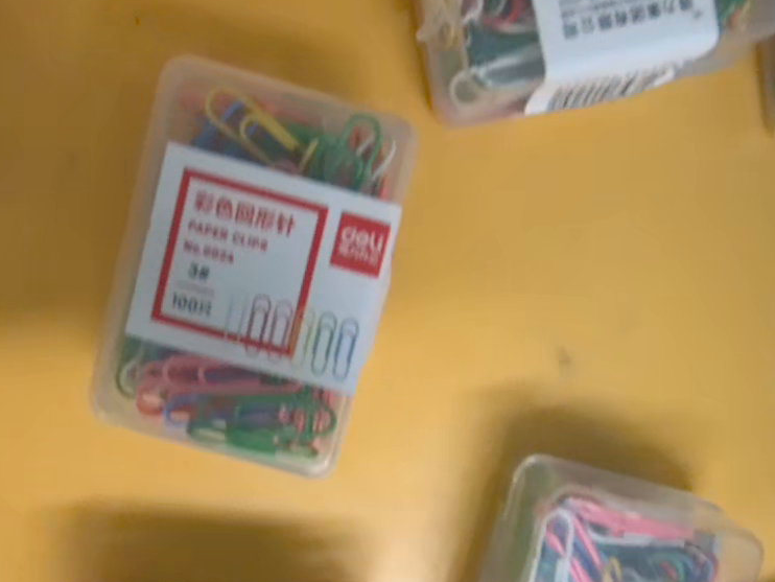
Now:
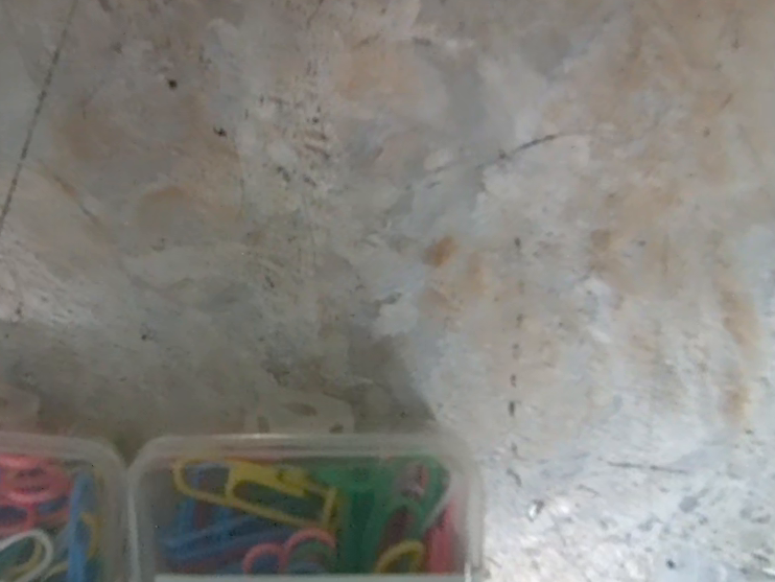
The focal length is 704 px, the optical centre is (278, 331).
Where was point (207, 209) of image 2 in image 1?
out of view
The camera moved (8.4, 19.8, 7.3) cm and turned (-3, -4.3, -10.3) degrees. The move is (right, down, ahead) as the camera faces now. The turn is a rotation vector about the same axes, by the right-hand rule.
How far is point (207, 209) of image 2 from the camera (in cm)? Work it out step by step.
In image 1: out of view, so can't triangulate
Depth ~ 12.2 cm
